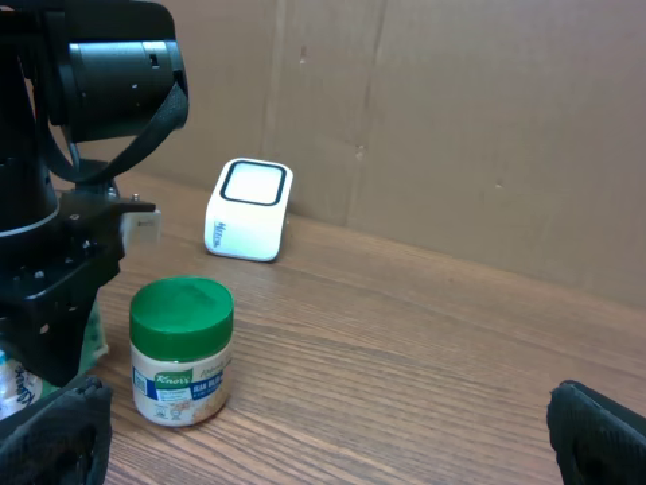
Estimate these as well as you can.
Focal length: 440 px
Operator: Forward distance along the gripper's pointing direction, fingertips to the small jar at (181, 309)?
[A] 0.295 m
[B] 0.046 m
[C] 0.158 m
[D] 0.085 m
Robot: C
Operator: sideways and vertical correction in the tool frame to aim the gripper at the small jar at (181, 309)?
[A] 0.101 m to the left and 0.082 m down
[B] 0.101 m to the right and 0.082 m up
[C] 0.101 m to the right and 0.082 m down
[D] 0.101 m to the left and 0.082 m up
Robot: A
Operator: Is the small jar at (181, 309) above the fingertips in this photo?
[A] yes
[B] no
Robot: A
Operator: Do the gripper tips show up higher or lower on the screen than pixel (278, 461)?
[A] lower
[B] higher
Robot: B
